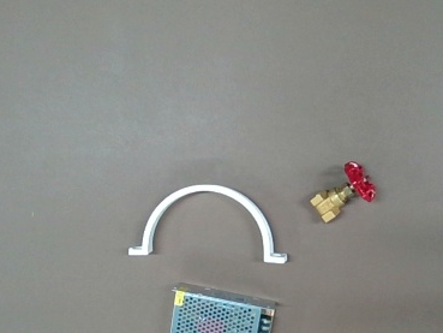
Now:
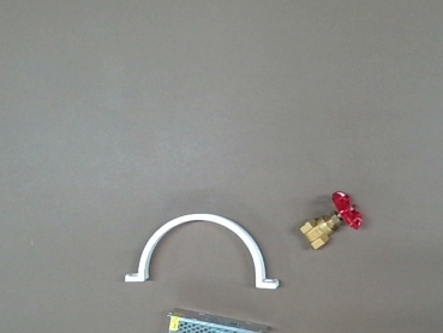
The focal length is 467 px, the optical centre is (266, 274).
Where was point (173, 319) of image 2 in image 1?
[178, 294]
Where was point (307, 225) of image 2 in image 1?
[318, 197]
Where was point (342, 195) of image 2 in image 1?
[355, 165]
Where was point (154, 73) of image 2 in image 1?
[157, 35]
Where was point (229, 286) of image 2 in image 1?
[236, 260]
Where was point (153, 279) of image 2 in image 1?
[157, 252]
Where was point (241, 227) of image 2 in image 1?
[249, 199]
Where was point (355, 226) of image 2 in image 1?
[369, 198]
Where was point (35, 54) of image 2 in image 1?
[32, 14]
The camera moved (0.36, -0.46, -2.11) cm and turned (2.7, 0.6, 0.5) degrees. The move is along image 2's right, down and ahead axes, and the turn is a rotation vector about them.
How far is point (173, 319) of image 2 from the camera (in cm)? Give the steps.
In image 1: (178, 294)
Lens distortion: small
With the camera's turn undone = (178, 294) rotated by (-2.7, -0.6, -0.5) degrees = (173, 317)
Parallax in y = 317 - 319 = -2 px, too small to triangulate
Estimated depth ≈ 59.6 cm
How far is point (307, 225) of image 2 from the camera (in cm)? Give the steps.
In image 1: (318, 197)
Lens distortion: small
With the camera's turn undone = (318, 197) rotated by (-2.7, -0.6, -0.5) degrees = (312, 219)
Parallax in y = 219 - 225 = -6 px, too small to triangulate
Estimated depth ≈ 58.1 cm
